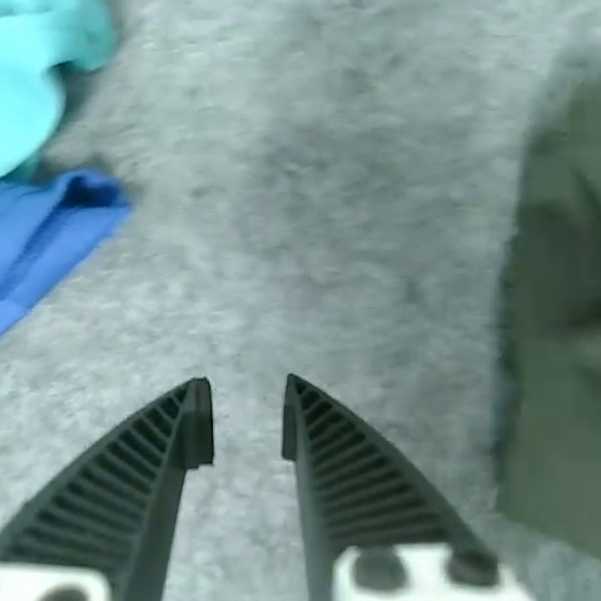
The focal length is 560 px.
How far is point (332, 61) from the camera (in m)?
0.195
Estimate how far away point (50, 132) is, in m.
0.181
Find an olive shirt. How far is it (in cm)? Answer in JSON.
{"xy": [585, 314], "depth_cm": 18.8}
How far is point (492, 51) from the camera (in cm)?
19.3
